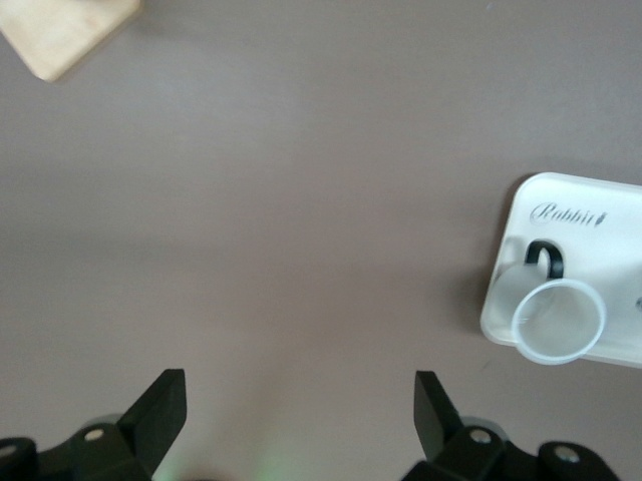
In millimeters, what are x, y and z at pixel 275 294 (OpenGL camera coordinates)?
(-65, -66, -523)

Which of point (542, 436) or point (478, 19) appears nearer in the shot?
point (478, 19)

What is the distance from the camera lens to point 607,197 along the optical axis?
460 millimetres

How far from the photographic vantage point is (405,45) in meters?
0.438

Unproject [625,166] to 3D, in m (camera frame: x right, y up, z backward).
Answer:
(0.354, 0.092, -0.453)

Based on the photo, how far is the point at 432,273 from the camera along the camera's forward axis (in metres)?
0.501

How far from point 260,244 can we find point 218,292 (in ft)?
0.300

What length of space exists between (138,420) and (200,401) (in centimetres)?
50.8

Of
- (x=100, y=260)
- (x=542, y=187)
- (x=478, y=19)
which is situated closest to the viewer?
(x=478, y=19)

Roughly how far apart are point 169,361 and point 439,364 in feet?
1.260

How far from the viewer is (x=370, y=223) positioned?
0.491 meters

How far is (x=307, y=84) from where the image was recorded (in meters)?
0.456

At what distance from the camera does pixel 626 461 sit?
0.547 meters

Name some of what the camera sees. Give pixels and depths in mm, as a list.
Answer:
- cup (558, 319): 485 mm

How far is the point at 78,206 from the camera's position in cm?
51.2

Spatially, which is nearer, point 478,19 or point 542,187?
point 478,19

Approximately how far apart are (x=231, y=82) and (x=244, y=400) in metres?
0.434

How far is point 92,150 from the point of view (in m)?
0.493
